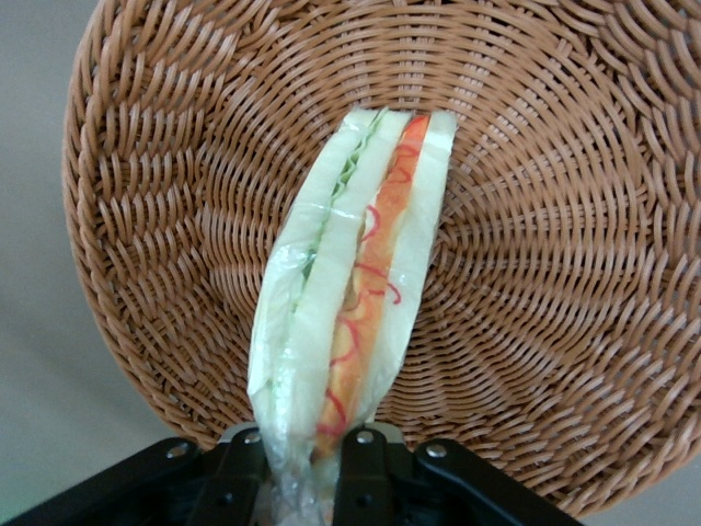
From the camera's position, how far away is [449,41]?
0.181 m

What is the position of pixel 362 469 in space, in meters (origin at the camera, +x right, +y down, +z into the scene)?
(0.002, 0.048, 0.102)

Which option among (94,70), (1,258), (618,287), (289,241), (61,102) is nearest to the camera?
(289,241)

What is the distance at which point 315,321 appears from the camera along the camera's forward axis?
128mm

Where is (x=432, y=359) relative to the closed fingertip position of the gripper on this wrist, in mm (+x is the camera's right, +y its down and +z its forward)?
(54, -4, 64)

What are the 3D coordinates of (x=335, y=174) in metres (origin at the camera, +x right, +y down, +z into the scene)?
(-0.007, -0.036, 0.161)

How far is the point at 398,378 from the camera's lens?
0.773ft

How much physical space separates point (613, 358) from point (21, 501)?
463 millimetres

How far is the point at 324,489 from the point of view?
0.386 ft

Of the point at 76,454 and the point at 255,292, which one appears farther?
the point at 76,454

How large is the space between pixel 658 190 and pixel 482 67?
92 millimetres

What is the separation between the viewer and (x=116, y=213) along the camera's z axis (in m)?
0.195

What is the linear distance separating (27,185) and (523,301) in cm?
29.4

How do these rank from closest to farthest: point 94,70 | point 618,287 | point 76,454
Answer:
point 94,70
point 618,287
point 76,454

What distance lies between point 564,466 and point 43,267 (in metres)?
0.326

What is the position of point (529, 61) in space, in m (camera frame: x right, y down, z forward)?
(0.074, -0.087, 0.178)

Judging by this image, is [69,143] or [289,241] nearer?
[289,241]

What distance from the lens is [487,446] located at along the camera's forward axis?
0.224 meters

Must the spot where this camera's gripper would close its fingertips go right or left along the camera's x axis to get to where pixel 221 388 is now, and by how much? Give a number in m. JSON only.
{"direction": "left", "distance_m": 0.060}

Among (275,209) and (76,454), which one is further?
(76,454)

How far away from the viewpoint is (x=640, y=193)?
0.184 metres

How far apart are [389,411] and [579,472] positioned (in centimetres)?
9.7

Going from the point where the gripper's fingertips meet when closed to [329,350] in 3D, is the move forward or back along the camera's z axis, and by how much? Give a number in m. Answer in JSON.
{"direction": "back", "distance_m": 0.038}

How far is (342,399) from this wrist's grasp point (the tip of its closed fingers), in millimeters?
44

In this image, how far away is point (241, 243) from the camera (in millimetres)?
223

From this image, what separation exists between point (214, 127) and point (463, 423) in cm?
20.5

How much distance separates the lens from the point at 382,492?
8.9 cm
